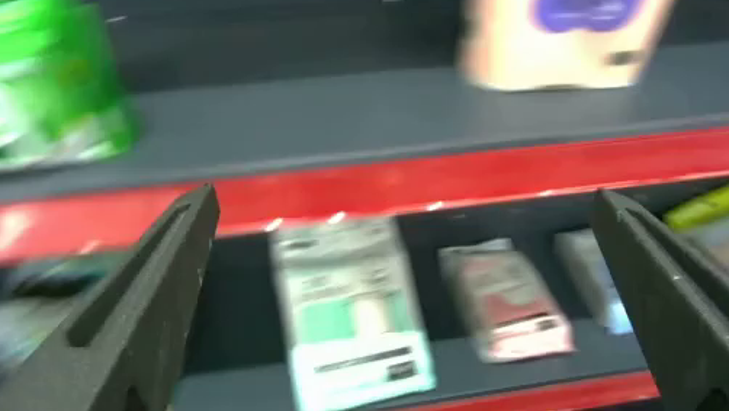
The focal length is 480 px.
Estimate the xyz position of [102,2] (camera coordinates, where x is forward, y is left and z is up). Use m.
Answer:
(0.554, 0.299, 0.231)

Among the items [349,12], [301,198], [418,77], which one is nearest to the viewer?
[301,198]

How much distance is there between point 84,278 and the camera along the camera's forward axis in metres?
0.57

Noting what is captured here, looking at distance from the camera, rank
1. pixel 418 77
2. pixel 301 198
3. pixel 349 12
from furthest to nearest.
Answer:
pixel 349 12 > pixel 418 77 > pixel 301 198

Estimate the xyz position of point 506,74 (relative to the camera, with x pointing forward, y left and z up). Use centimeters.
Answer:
(41.0, -12.0, 11.1)

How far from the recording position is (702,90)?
39.6cm

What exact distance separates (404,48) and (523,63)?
5.69 inches

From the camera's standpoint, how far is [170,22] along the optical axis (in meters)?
0.57

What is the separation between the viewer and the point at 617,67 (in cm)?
40.2

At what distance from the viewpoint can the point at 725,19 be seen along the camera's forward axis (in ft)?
1.75

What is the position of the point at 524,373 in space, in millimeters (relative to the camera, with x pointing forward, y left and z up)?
(648, -221, -234)

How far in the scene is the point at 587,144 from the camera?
0.36m

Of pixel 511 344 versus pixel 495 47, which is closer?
pixel 495 47

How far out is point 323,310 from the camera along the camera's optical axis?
2.121 feet

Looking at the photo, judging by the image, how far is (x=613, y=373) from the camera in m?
0.65

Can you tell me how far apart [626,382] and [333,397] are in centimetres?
41.0

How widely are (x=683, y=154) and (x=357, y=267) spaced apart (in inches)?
16.61

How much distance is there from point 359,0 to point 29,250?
0.43 metres

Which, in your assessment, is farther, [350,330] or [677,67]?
[350,330]

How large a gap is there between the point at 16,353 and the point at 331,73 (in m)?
0.48

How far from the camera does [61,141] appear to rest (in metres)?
0.34

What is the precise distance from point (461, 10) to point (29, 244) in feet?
1.65

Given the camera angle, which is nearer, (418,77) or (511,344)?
(418,77)
